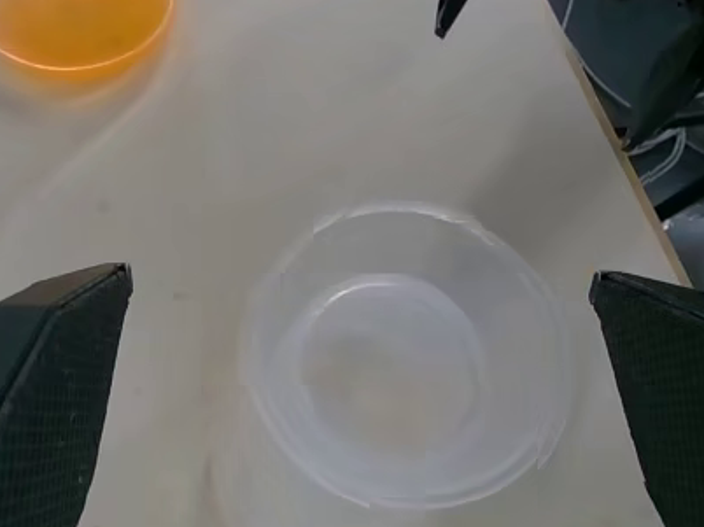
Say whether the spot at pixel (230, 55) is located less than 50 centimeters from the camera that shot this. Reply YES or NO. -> YES.
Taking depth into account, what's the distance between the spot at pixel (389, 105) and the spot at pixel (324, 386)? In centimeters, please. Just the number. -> 14
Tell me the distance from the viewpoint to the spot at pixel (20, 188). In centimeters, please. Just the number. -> 30
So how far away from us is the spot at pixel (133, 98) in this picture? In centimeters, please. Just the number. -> 32
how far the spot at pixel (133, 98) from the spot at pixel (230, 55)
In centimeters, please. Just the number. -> 5
